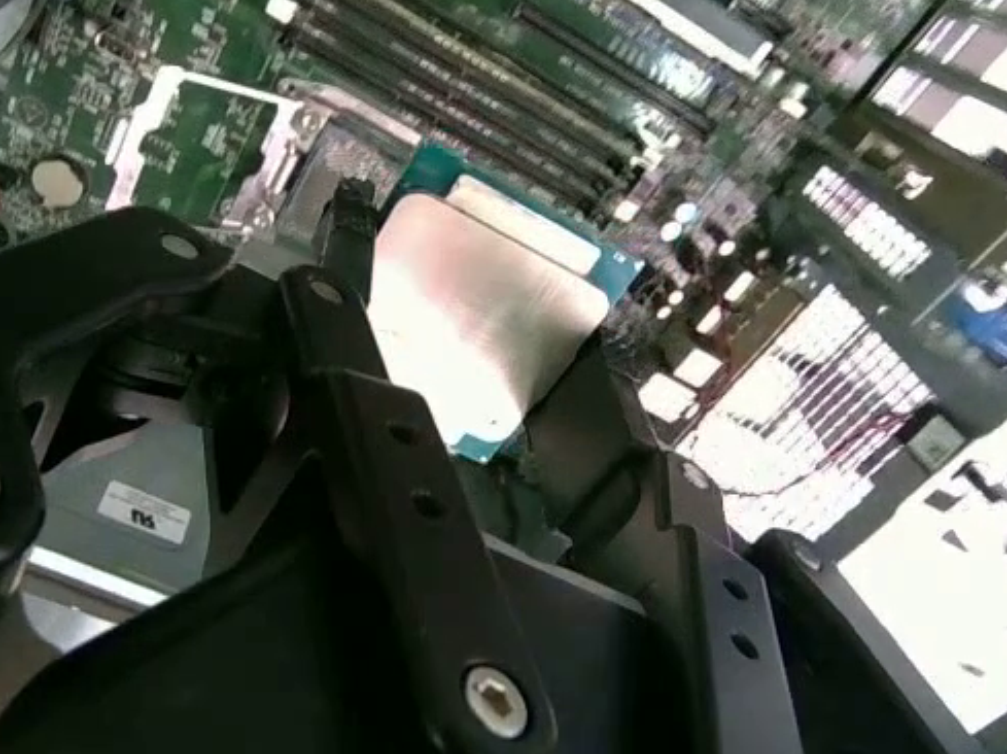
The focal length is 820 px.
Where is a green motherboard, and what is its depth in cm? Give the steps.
Position in the image: (627, 38)
Edges: (19, 57), (888, 57)
Size in pixels = 888 - 19 = 869 px
Physical size ≈ 32.7 cm
Depth = focal length × physical size / size in pixels = 820 × 32.7 / 869 = 30.9 cm
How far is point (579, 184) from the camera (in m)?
0.33
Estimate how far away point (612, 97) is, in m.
0.31
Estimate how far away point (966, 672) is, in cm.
51.6
